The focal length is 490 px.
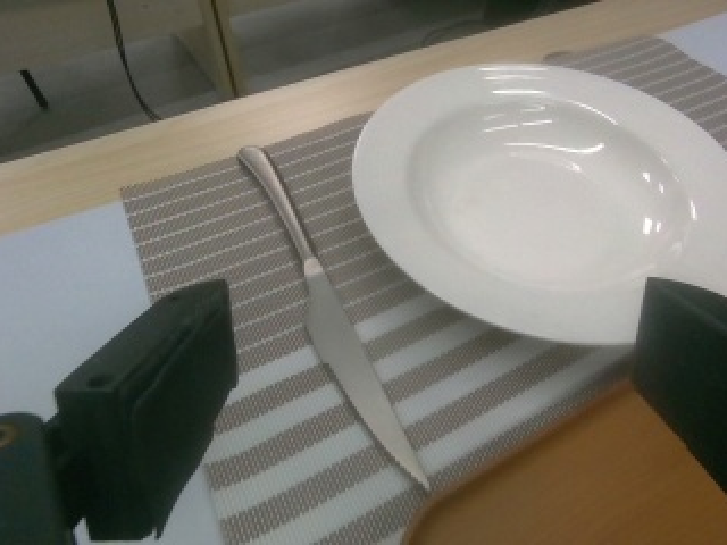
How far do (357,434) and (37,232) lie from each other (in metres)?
0.21

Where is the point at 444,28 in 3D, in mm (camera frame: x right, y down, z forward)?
(274, -826, 1650)

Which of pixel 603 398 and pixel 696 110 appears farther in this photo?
pixel 696 110

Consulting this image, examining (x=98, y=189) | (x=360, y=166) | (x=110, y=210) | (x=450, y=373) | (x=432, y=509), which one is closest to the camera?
(x=432, y=509)

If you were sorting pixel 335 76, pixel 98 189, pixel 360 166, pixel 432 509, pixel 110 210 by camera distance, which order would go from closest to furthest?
1. pixel 432 509
2. pixel 360 166
3. pixel 110 210
4. pixel 98 189
5. pixel 335 76

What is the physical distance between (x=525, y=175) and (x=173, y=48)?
1.58 m

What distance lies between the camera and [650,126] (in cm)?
28.9

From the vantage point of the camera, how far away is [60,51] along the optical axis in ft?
3.47

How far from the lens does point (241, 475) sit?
19.9 cm

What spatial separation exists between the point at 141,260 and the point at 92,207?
0.09m

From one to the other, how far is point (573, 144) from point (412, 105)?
0.10 m

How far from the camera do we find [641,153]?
0.28 meters

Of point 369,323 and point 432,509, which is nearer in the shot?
point 432,509

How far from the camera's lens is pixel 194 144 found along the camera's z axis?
35.9 cm

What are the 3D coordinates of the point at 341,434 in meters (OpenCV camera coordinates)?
(-0.009, 0.069, 0.209)

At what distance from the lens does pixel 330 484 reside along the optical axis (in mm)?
197

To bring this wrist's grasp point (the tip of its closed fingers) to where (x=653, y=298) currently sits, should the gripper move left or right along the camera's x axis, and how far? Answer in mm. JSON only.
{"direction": "right", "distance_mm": 38}

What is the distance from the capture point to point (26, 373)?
22.8 centimetres

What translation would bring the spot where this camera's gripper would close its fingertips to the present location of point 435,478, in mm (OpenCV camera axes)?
(14, 76, 86)

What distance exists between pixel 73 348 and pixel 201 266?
69 mm

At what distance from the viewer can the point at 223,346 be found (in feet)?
0.29

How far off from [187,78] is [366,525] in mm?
1536

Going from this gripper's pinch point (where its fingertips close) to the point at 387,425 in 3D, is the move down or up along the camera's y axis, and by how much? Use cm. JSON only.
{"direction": "down", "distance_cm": 5.8}

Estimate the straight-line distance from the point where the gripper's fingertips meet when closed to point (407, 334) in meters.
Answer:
0.13

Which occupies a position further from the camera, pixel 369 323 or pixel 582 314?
pixel 369 323

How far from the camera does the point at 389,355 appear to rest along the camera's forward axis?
232 millimetres

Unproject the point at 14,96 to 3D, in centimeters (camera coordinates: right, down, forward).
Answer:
(-98.0, -49.6, 142.7)
